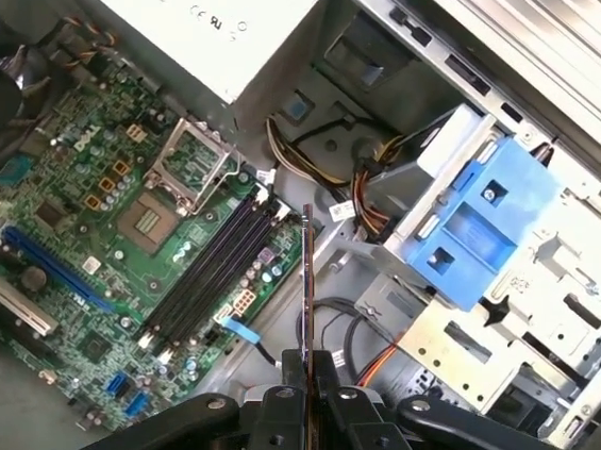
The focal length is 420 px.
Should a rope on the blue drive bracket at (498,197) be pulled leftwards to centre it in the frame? Yes.
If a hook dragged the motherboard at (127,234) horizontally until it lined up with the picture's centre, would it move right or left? Right.
